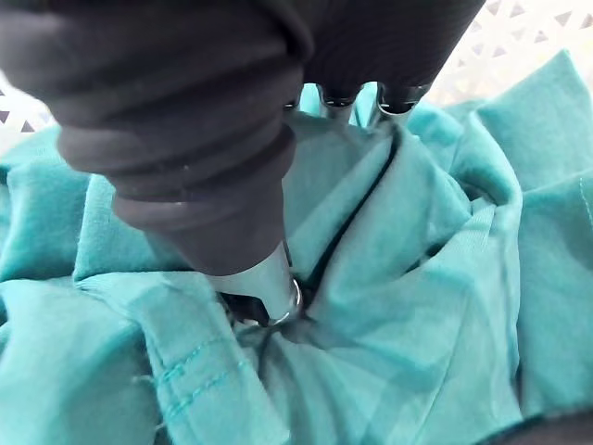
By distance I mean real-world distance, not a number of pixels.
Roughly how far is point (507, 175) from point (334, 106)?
71 mm

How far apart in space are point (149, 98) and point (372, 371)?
9.0cm

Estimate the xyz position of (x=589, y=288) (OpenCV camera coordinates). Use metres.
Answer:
(0.106, 0.020, 0.096)

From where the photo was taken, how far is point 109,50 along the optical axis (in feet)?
0.125

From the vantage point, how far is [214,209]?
2.41 inches

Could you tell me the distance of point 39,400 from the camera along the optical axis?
7.5 centimetres

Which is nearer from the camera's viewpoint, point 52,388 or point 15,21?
point 15,21

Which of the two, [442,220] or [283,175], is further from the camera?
[442,220]

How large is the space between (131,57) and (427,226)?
97 millimetres

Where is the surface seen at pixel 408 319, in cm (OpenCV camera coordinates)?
(3.8, 2.7, 8.8)

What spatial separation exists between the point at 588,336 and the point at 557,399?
0.026 m

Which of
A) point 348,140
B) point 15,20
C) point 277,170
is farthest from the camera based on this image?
point 348,140

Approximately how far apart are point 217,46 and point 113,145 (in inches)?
1.00

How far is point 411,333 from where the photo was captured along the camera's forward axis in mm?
86

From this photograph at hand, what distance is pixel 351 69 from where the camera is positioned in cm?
7.2

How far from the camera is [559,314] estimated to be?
0.102 m

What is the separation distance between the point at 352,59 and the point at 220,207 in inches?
1.87

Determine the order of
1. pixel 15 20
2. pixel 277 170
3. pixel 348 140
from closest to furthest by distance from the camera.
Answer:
pixel 15 20
pixel 277 170
pixel 348 140

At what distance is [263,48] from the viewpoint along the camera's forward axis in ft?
0.152

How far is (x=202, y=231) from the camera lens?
2.56 inches

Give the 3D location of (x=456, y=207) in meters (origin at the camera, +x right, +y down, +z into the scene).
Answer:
(0.060, -0.009, 0.101)

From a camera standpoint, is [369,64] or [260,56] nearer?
[260,56]

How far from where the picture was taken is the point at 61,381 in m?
0.075
